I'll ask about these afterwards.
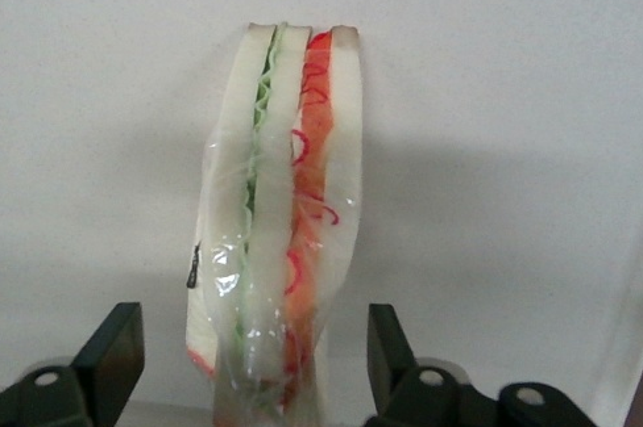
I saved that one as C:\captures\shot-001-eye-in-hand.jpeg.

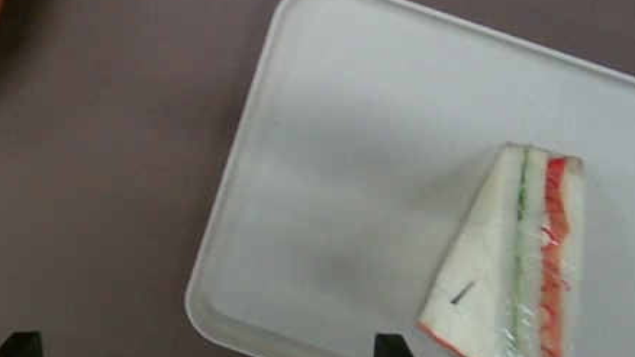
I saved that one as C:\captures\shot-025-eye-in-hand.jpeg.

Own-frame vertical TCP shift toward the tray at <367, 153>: Up.
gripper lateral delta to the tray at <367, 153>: Right 9 cm.
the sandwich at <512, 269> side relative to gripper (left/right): Right.
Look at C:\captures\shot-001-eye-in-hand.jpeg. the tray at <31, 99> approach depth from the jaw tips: 6 cm.
